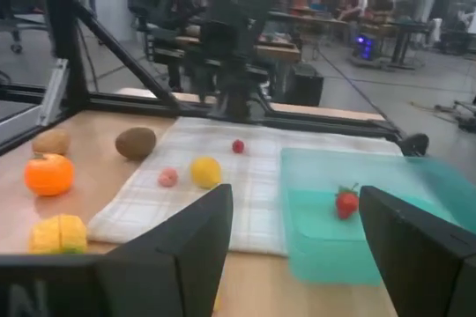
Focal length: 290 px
Poking the teal tupperware so it moves away from the image's vertical centre line: left or right side?

Left

Scanning the image from right to left, would you reach the strawberry seen at (346, 196) after or before the gripper?

Before

